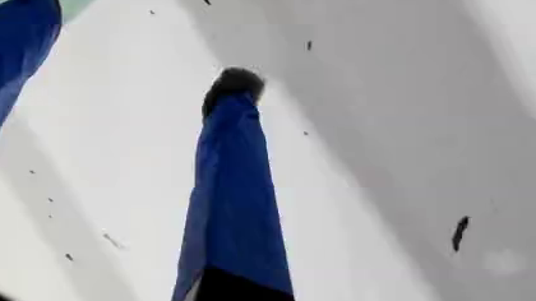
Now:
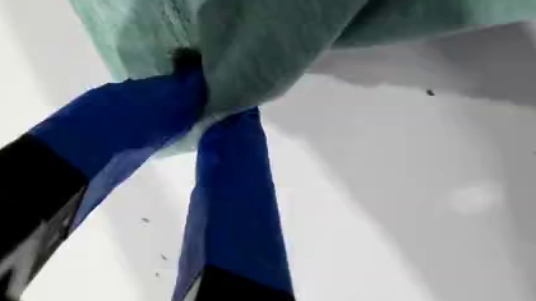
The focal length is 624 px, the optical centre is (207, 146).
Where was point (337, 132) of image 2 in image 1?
[150, 68]
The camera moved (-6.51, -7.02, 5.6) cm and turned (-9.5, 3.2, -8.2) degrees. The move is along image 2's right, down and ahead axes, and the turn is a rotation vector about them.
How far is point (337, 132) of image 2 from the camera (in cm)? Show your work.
Match in image 1: (150, 68)
Lens distortion: small
With the camera's turn undone = (150, 68) rotated by (9.5, -3.2, 8.2) degrees = (132, -51)
Disparity in x = 132 − 337 = -205 px
Pixels from centre = 132 − 207 = -75 px
Depth = (focal length × move right − pixels from centre × move ahead) / disparity = (624 × (-6.51) − (-75) × 5.6) / (-205) = (-4062.24 − (-420)) / (-205) = -3642.24 / (-205) = 17.8 cm
